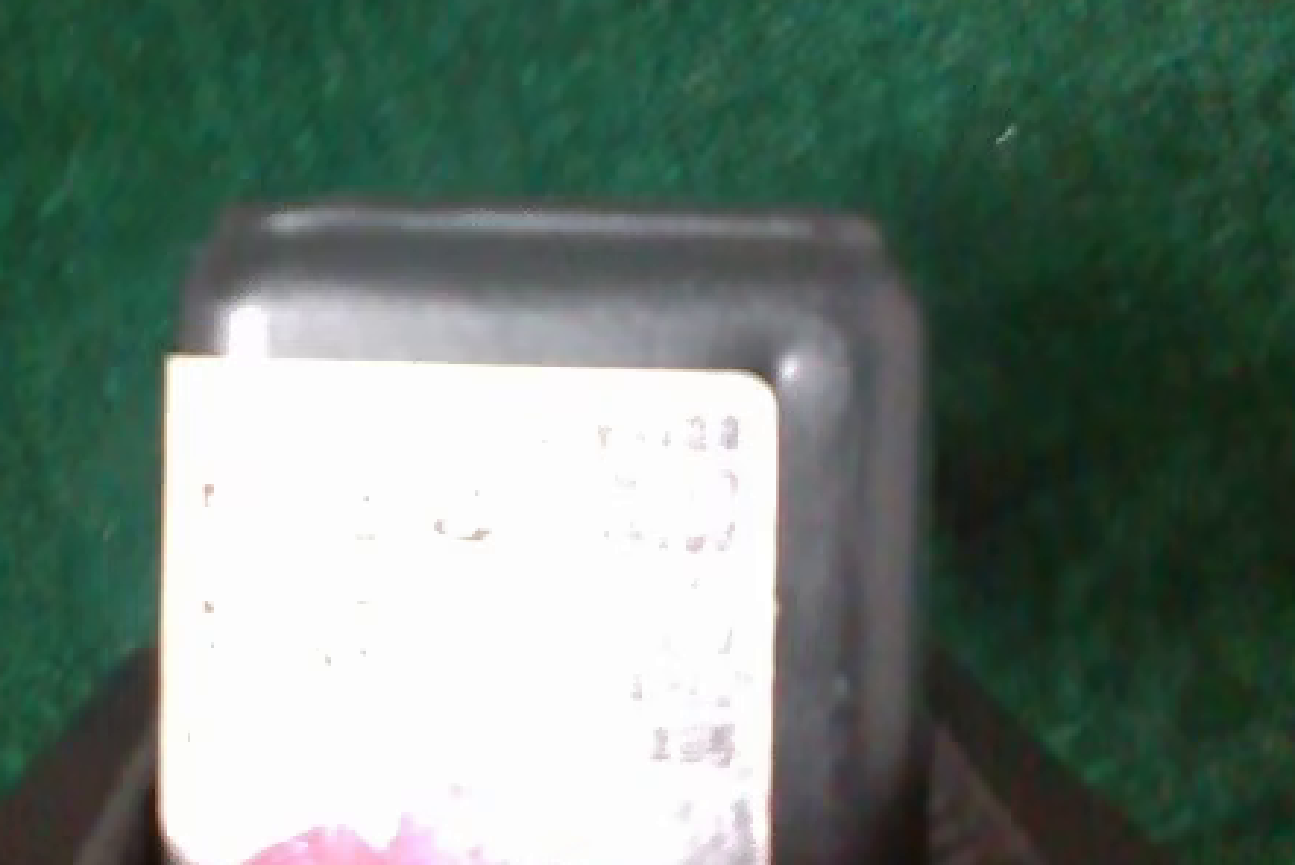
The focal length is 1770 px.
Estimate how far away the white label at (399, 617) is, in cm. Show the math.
True span ≈ 3.1 cm
Opposite edges: (165, 612), (772, 625)
Apparent span = sqrt((772 - 165)^2 + (625 - 612)^2) = 607 px
Distance = focal length * true span / apparent span = 1770 * 3.1 / 607 = 9.0 cm
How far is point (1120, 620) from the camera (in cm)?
31.1
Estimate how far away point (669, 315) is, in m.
0.09
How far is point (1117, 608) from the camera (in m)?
0.31
